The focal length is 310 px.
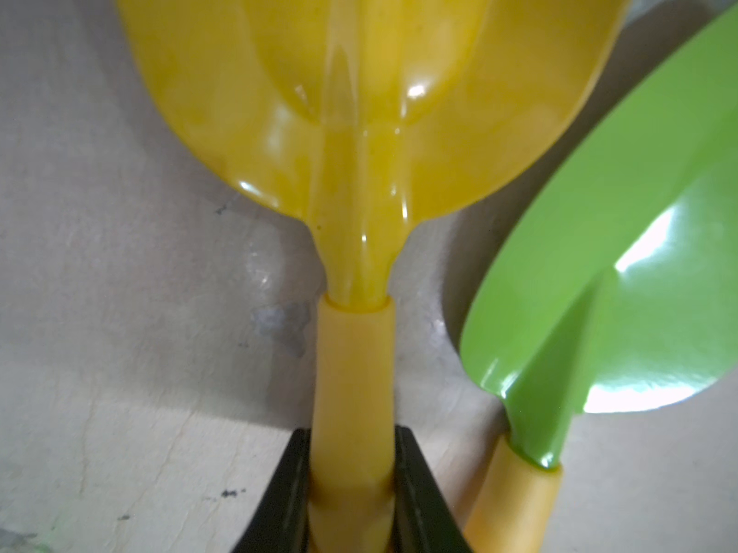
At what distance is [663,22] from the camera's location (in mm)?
60

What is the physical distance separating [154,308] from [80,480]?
0.07 meters

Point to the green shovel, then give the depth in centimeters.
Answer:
(653,268), 7.8 centimeters

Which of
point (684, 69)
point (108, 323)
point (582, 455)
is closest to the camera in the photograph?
point (684, 69)

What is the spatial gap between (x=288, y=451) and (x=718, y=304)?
111 millimetres

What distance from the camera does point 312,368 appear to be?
3.34 inches

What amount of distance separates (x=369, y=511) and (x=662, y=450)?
98 mm

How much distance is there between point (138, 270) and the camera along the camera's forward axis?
7.2 centimetres

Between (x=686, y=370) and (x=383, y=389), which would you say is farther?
(x=686, y=370)

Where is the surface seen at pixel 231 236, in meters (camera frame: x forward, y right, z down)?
(0.070, -0.032, -0.009)

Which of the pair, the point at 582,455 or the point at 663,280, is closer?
the point at 663,280

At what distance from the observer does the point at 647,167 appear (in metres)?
0.07

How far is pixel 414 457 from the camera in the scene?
0.08 metres

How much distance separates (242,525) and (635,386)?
0.345 ft

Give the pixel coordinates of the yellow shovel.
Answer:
(358, 158)

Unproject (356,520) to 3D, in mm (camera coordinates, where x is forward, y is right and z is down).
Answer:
(69, -3, 50)

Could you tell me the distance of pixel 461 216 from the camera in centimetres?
7.3

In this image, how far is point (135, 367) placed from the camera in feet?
0.27

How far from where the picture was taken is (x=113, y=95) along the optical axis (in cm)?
5.8
